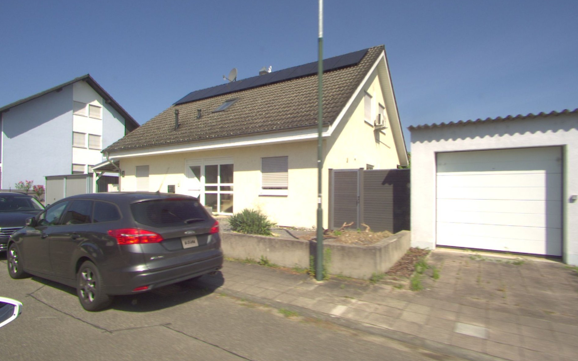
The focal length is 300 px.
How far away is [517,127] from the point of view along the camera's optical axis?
6.34 metres

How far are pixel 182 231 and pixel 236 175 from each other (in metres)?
7.32

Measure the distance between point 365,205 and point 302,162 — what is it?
240cm

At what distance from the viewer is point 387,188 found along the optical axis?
8.38 m

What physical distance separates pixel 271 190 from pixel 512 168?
264 inches

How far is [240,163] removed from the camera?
1113 cm

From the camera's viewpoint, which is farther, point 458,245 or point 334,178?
point 334,178

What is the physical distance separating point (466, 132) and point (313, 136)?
3860 millimetres

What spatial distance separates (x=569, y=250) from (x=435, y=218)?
7.94 ft

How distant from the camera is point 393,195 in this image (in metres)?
8.27

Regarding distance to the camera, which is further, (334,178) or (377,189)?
(334,178)

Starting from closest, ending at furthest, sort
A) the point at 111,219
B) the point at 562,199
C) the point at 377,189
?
the point at 111,219 < the point at 562,199 < the point at 377,189

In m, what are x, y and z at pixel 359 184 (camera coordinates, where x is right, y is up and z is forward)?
(2.08, -0.10, 8.85)

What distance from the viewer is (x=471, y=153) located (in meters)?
7.03

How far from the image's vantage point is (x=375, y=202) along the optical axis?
8.57 metres

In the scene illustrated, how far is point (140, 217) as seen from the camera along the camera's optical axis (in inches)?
147

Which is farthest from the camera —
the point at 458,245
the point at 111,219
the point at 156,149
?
the point at 156,149

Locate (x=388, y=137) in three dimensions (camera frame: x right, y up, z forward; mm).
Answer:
(5074, 2088, 15447)

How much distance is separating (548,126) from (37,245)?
30.8ft

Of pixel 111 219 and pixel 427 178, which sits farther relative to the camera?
pixel 427 178

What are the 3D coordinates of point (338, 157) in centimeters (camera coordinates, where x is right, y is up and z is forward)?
(167, 74, 1005)

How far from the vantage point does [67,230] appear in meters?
4.16

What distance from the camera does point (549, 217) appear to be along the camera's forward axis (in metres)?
6.26
